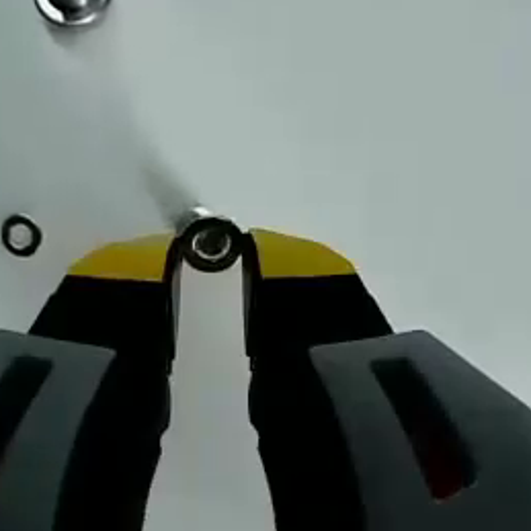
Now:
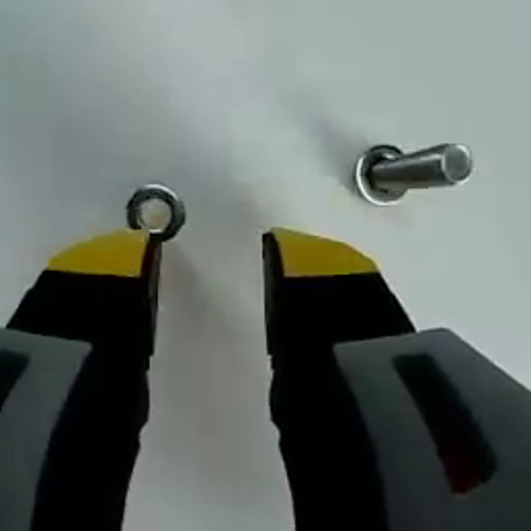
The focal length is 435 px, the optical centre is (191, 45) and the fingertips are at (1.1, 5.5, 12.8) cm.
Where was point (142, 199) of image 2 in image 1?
[10, 224]
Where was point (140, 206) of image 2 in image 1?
[9, 230]
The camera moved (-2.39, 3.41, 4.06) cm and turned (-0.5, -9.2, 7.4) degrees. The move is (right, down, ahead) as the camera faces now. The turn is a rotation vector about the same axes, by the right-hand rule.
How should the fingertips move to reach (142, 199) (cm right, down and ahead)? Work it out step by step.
In image 1: (10, 224)
Lens distortion: too large to triangulate
Depth ≈ 14.0 cm
Right of the camera ≈ -1.6 cm
Down from the camera ≈ 5.2 cm
From the fingertips = (right, down, depth) − fingertips = (-1.6, 5.2, 14.0) − (1.1, 5.5, 12.8) = (-2.7, -0.3, 1.2) cm
Between the fingers? maybe
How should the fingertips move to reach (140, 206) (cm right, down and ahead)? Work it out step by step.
In image 1: (9, 230)
Lens distortion: too large to triangulate
Depth ≈ 13.9 cm
Right of the camera ≈ -1.7 cm
Down from the camera ≈ 5.4 cm
From the fingertips = (right, down, depth) − fingertips = (-1.7, 5.4, 13.9) − (1.1, 5.5, 12.8) = (-2.8, -0.1, 1.1) cm
Between the fingers? maybe
